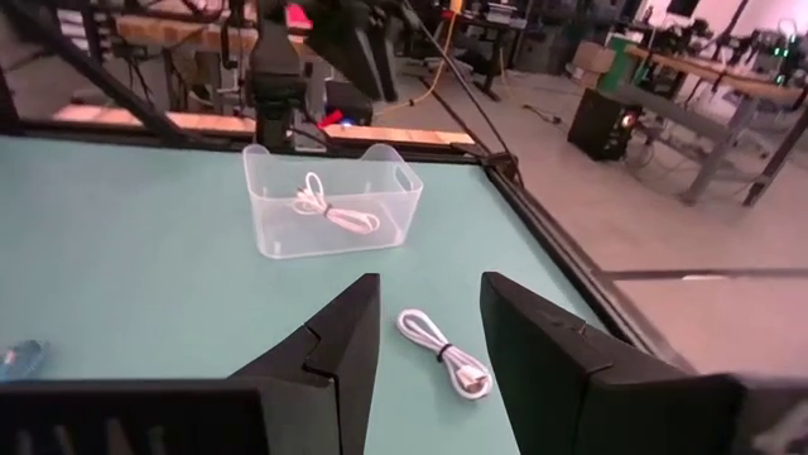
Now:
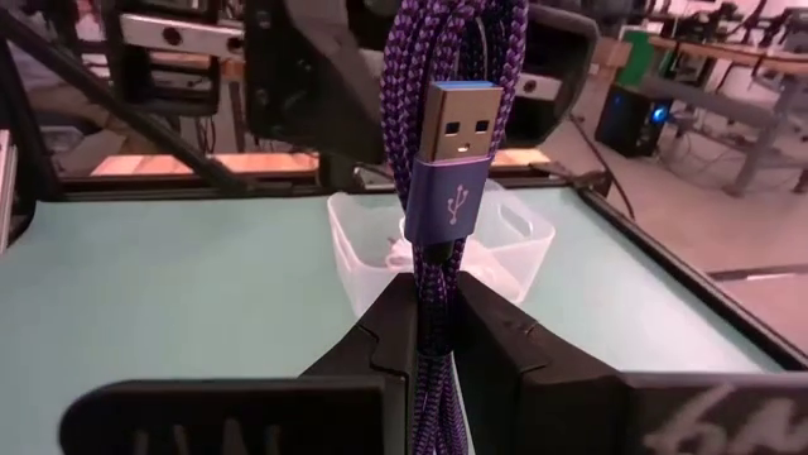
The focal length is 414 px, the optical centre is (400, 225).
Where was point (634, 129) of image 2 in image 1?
[604, 133]
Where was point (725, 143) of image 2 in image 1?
[684, 153]
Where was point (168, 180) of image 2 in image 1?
[120, 129]
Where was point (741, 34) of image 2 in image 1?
[712, 51]
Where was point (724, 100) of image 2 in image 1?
[689, 112]
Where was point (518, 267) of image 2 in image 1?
[397, 214]
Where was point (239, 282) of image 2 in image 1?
[165, 212]
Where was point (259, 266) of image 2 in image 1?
[185, 202]
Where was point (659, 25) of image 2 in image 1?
[640, 36]
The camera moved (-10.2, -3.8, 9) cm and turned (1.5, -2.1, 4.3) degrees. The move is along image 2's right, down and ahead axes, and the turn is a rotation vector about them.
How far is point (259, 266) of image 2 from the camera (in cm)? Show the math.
In image 1: (185, 202)
Lens distortion: small
Without the rotation = (185, 202) rotated by (-1.5, 2.1, -4.3) degrees = (203, 228)
Parallax in x = 203 − 259 = -56 px
Pixels from centre = 203 − 400 = -197 px
Depth = (focal length × move right − pixels from centre × move ahead) ÷ parallax = (414 × (-10.2) − (-197) × 9) ÷ (-56) = (-4222.8 − (-1773)) ÷ (-56) = -2449.8 ÷ (-56) = 43.7 cm
